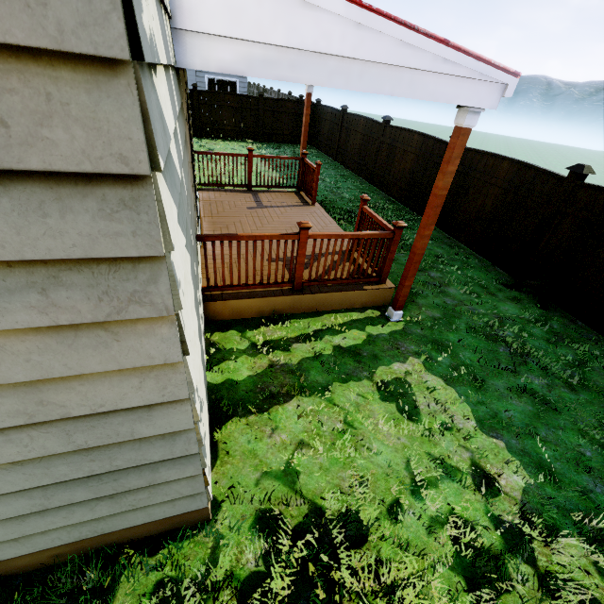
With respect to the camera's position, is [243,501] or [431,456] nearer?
[243,501]

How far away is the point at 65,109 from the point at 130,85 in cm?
16

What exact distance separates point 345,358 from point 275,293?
52.9 inches

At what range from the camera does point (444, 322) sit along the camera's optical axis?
4.87 m

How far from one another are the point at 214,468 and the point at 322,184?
9.76 meters

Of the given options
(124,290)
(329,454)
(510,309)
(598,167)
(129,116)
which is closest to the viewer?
(129,116)

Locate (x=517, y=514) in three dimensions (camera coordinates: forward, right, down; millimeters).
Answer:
(2668, 1905, 1880)

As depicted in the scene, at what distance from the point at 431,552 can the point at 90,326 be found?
290 centimetres

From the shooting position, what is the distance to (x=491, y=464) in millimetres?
3014

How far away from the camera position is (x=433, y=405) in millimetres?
3523

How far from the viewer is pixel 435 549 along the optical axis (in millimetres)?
2393

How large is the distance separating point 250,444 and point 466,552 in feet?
6.41

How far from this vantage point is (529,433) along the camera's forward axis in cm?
336

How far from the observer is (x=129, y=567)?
6.93 ft

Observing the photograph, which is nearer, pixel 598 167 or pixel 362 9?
pixel 362 9

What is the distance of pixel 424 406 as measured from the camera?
3498 millimetres

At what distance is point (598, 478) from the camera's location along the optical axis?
119 inches

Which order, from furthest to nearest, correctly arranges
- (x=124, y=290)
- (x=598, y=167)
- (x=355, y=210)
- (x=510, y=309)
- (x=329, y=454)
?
(x=598, y=167) > (x=355, y=210) > (x=510, y=309) > (x=329, y=454) > (x=124, y=290)

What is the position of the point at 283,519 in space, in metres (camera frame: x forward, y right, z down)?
(2.45, -0.15, 1.76)

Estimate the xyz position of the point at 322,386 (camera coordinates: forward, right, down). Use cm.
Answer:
(356, 24, 100)

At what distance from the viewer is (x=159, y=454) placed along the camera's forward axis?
1627mm

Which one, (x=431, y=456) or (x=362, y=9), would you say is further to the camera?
(x=431, y=456)

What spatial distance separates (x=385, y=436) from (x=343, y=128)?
13633 millimetres
